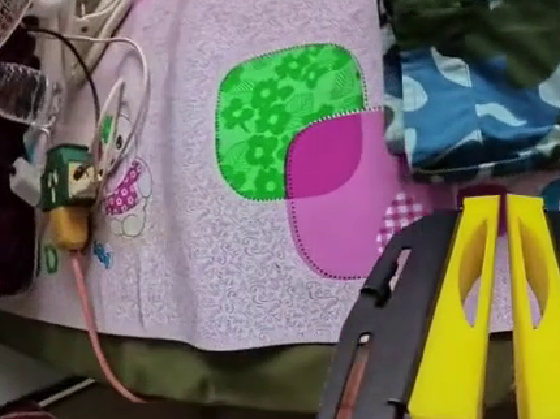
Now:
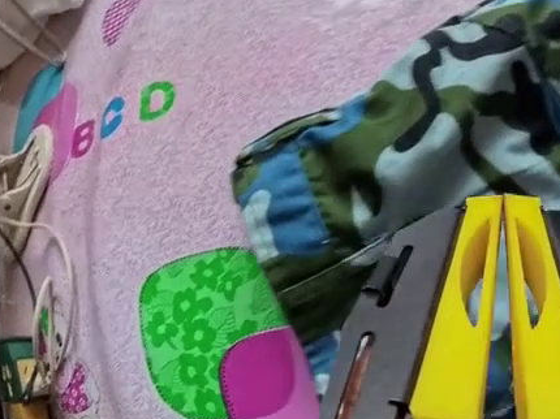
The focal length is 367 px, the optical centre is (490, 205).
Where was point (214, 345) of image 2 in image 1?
[287, 127]
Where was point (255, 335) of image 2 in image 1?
[330, 118]
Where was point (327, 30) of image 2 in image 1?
out of view
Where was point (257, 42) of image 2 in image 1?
out of view
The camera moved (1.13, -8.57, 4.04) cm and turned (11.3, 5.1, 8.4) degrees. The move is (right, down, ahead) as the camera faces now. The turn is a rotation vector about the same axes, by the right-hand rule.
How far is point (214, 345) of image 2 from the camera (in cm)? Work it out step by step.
Same point in image 1: (287, 127)
Lens distortion: too large to triangulate
Estimated depth ≈ 21.2 cm
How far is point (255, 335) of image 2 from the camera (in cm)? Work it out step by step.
Same point in image 1: (330, 118)
Lens distortion: too large to triangulate
Estimated depth ≈ 21.8 cm
